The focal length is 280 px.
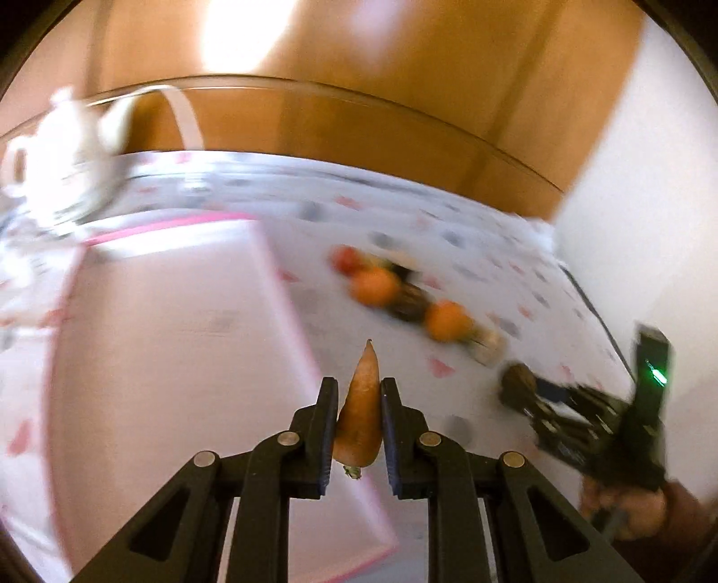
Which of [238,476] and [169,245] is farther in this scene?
[169,245]

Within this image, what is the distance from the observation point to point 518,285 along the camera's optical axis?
0.412 meters

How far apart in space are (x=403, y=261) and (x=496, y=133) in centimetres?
42.1

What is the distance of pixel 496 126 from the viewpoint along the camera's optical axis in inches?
16.31

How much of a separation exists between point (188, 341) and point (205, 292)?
50mm

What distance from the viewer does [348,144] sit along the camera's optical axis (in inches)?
16.34

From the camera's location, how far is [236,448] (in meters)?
0.140

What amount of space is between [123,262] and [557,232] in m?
0.970

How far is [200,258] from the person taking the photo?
22.8cm

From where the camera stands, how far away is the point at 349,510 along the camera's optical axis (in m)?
0.134

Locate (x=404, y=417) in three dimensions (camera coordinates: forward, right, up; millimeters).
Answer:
(86, 16, -35)

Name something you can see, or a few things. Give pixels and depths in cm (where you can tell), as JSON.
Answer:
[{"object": "dark cable", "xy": [597, 314]}, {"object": "white wall", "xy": [650, 179]}, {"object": "orange carrot", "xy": [361, 408], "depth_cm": 10.1}, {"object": "red fruit", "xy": [345, 260], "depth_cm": 27.1}, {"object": "white teapot", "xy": [67, 143]}]

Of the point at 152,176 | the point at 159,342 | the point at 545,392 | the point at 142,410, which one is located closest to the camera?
the point at 142,410

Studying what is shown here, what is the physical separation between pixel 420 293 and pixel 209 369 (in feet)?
0.650

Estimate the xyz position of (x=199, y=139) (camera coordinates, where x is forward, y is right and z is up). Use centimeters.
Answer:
(32.8, -25.4, 28.0)

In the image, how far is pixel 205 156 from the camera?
0.326 m

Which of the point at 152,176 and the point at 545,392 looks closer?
the point at 545,392

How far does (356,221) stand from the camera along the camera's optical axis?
34.6 centimetres
